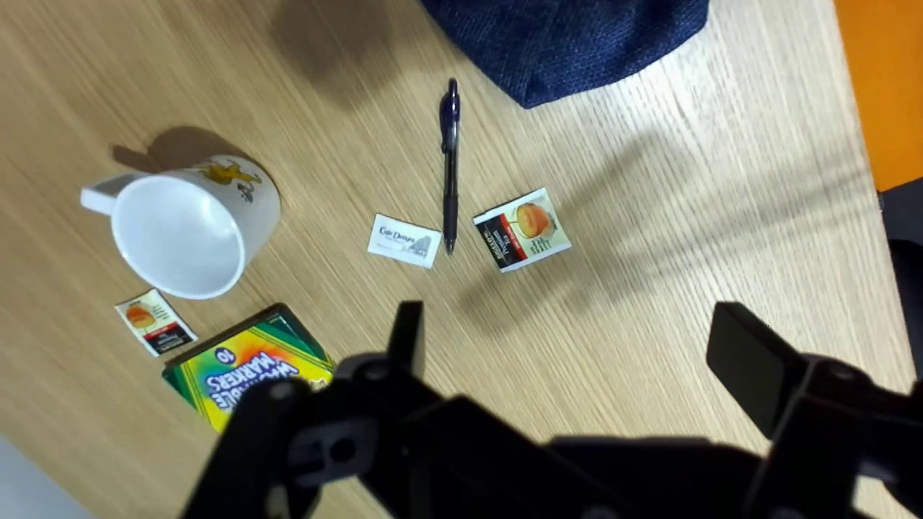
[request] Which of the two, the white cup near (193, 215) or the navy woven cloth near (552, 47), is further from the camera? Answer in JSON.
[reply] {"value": "white cup"}
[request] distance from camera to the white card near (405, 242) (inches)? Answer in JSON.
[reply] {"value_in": 17.7}
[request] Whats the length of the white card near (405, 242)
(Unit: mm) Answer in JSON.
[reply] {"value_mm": 58}
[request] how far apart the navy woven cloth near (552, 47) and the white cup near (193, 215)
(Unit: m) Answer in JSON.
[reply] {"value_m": 0.311}
